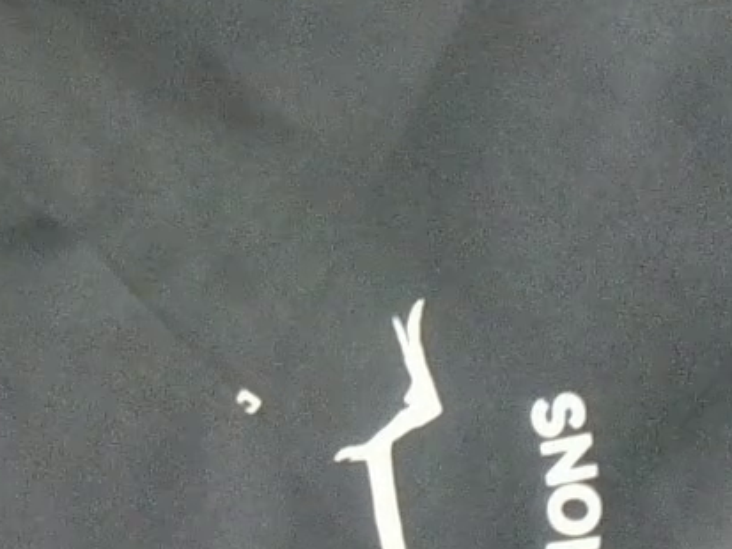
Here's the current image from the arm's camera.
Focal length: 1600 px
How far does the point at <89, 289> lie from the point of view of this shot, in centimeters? 30.8
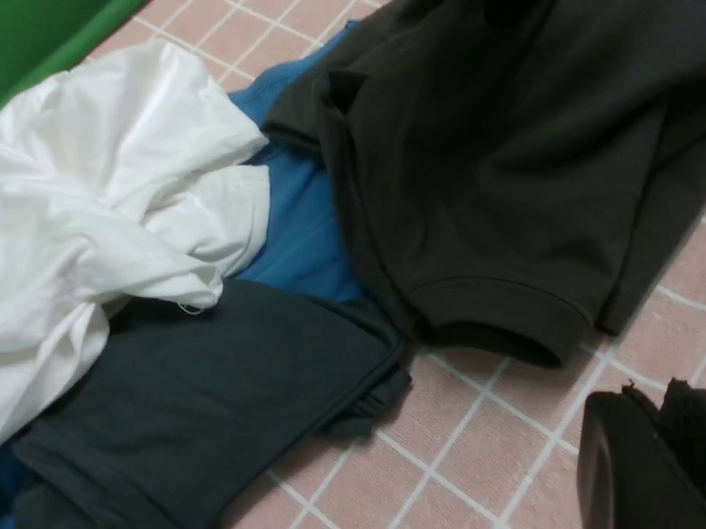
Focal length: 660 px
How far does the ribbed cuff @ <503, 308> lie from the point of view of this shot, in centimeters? 30.9
